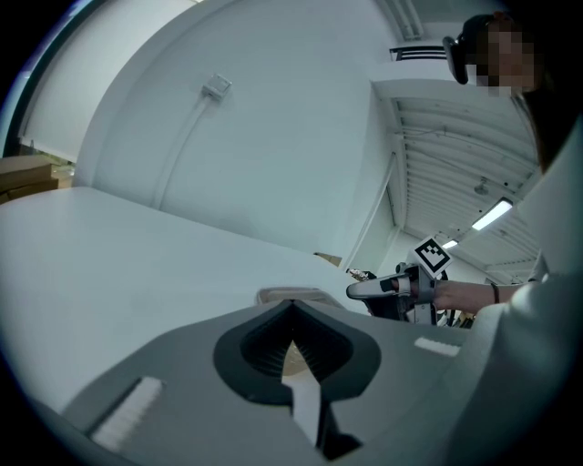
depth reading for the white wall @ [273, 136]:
575 mm
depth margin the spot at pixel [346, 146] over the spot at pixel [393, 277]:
718 mm
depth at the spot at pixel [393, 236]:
4112 mm
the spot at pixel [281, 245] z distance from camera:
883 mm
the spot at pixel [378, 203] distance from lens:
1694 mm
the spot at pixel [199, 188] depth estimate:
478 mm
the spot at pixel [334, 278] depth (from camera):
606 mm
